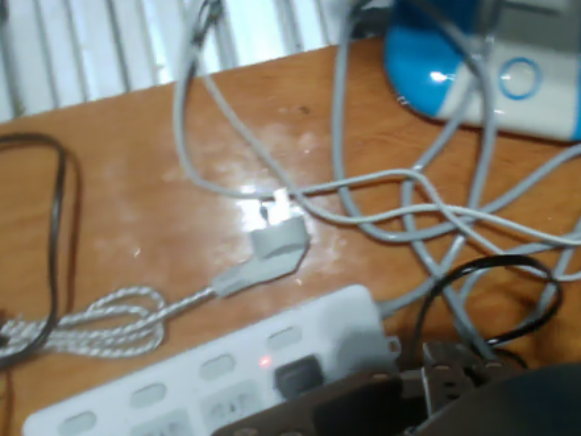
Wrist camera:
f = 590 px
strip position in the image ... 178,389
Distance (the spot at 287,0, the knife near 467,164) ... not in view
